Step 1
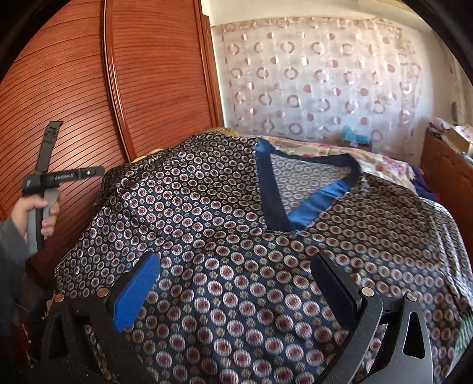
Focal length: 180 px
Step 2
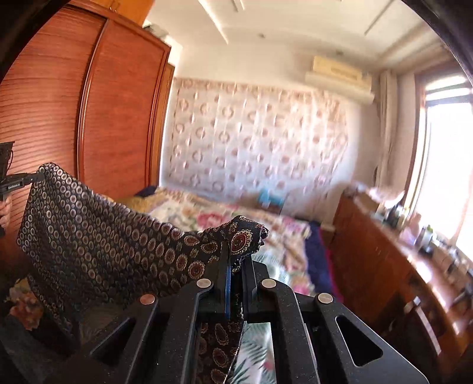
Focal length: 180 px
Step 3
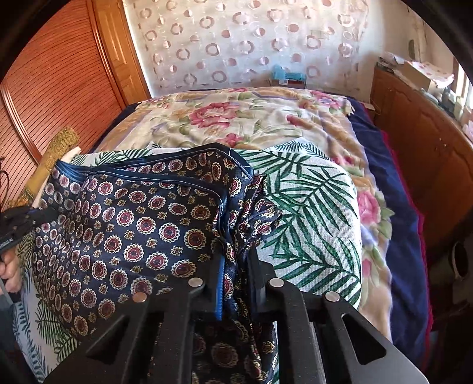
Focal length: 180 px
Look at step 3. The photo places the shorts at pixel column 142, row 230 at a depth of 14.7 centimeters.
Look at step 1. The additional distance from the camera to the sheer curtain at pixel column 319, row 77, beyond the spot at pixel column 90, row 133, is 88.0 centimeters.
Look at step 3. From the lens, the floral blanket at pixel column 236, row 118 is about 83.8 centimeters away.
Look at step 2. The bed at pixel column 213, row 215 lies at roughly 148.8 centimeters from the camera.
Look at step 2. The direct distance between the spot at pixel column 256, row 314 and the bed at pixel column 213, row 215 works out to 143.2 centimeters.
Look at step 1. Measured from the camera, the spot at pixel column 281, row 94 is 176.5 centimeters away.
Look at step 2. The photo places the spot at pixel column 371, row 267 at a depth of 114.6 centimeters.
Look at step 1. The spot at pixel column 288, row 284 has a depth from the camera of 20.3 centimeters.
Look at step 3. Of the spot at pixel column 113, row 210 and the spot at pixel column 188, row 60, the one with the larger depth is the spot at pixel column 188, row 60.
